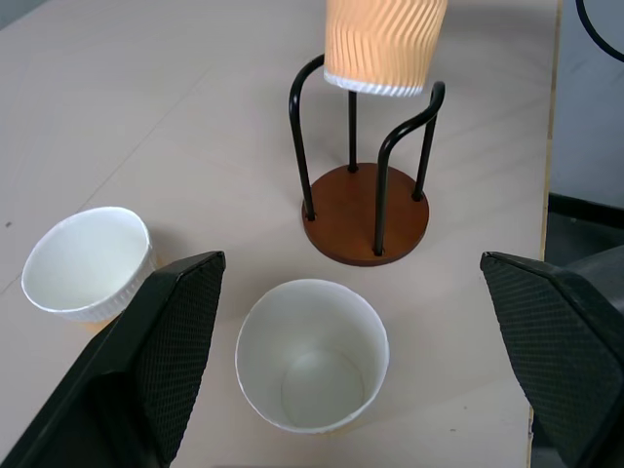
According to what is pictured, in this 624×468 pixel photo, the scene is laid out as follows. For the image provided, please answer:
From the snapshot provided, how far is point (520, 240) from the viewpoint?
0.29m

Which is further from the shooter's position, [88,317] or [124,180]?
[124,180]

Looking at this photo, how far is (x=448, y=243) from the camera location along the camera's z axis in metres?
0.30

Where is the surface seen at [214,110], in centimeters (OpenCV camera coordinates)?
(-10.8, -14.0, 42.6)

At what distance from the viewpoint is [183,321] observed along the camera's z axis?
75 mm

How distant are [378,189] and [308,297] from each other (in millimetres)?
78

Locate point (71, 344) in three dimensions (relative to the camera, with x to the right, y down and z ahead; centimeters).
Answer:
(-18.0, 8.2, 28.4)

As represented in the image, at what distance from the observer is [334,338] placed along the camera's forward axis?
0.780 feet

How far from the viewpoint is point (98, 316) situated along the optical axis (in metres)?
0.21

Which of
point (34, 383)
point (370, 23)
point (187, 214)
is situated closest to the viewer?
point (370, 23)

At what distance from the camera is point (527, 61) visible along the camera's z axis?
0.41 metres

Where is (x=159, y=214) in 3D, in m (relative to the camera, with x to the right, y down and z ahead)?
(-0.139, -0.019, 0.349)

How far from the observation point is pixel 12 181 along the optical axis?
1.305 feet

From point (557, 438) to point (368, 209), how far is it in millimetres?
250

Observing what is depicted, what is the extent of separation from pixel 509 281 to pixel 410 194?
0.24m

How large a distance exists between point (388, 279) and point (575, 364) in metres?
0.22

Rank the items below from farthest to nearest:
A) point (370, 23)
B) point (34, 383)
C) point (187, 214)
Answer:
point (187, 214), point (34, 383), point (370, 23)

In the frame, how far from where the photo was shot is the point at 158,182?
1.223 feet

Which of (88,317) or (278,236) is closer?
(88,317)

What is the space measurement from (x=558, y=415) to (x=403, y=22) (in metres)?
0.18

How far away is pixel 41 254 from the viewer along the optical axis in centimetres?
22.5

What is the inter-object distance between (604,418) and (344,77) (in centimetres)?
18.8
